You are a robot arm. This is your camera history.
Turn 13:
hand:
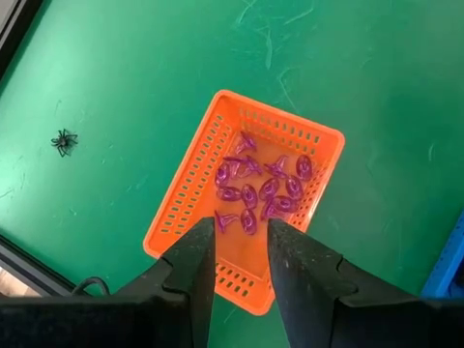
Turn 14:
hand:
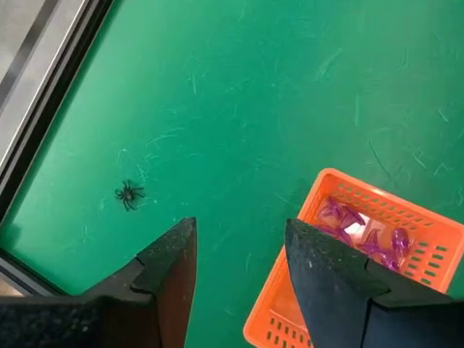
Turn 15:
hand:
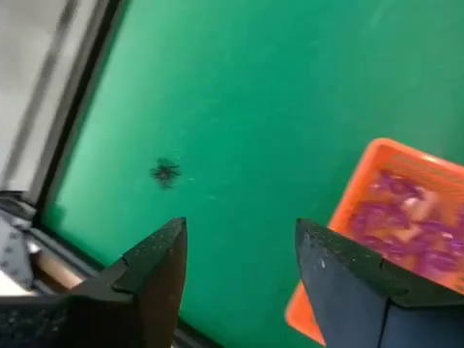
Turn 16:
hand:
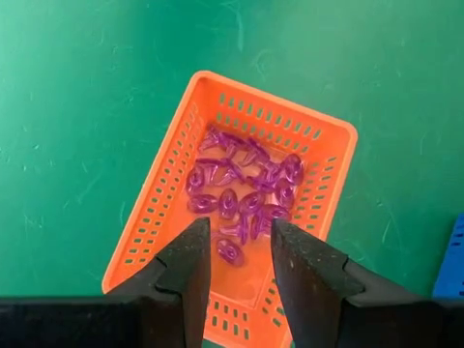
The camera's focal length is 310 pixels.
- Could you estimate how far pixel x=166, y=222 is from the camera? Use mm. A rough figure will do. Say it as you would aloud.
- two hundred thirty-six millimetres
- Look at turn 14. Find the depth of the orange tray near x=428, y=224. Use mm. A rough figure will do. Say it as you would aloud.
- two hundred fifty-one millimetres
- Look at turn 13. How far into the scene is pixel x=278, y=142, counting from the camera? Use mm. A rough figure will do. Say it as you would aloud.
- two hundred ninety-seven millimetres
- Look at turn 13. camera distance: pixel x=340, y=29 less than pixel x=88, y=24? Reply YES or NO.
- YES
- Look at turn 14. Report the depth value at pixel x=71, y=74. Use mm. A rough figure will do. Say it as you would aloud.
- three hundred seventy-four millimetres
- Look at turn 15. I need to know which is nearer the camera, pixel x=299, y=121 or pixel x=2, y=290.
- pixel x=299, y=121
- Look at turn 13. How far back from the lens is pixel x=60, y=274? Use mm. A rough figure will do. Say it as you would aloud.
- three hundred twenty-six millimetres
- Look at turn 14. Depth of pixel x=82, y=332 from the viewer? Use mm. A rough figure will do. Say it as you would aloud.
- thirty-five millimetres
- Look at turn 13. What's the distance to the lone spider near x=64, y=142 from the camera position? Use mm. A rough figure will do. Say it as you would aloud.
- three hundred fifty-six millimetres
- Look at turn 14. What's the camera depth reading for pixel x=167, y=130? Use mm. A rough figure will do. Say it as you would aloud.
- three hundred forty-four millimetres
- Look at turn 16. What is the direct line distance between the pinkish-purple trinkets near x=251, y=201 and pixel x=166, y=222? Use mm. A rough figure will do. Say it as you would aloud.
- sixty-six millimetres
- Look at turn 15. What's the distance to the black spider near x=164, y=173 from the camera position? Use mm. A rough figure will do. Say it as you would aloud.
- three hundred thirty-seven millimetres
